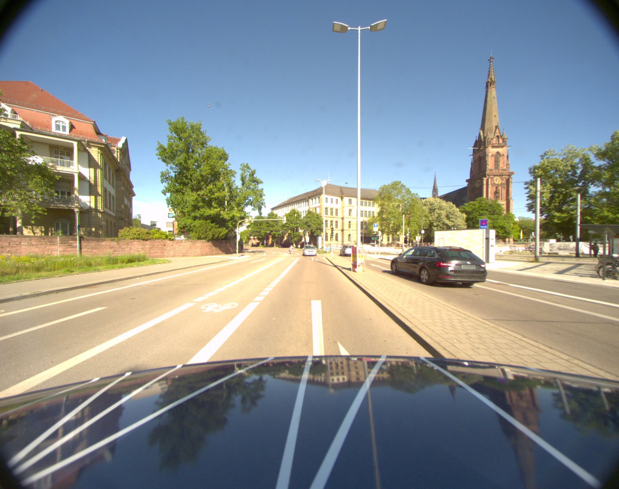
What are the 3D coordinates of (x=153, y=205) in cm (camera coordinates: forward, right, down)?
(7516, -5451, -1420)

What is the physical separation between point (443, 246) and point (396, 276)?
11.8 m

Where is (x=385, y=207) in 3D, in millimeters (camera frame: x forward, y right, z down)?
(67930, 23386, -12351)

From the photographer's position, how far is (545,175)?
4233 centimetres

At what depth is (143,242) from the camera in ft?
78.2

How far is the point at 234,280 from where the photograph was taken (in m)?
10.7

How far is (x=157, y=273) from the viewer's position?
1326 centimetres

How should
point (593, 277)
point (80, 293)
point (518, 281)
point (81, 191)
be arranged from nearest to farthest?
point (80, 293)
point (518, 281)
point (593, 277)
point (81, 191)

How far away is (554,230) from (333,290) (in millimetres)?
56143

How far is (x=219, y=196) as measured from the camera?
31.6m

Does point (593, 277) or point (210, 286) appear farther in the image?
point (593, 277)

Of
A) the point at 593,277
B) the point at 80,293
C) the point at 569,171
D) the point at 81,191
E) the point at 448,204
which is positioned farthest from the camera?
the point at 448,204

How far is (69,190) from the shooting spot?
28466mm

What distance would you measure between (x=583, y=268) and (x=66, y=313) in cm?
2649

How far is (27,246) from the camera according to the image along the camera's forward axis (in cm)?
1815

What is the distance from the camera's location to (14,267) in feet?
34.5

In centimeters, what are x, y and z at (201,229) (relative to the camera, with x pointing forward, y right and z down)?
(3003, -1513, -245)

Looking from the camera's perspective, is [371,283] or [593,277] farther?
[593,277]

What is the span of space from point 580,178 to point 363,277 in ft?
193

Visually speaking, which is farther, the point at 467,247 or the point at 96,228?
the point at 96,228

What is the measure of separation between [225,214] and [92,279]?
21.5 m

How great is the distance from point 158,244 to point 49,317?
2239 cm

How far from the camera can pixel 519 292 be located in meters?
7.87
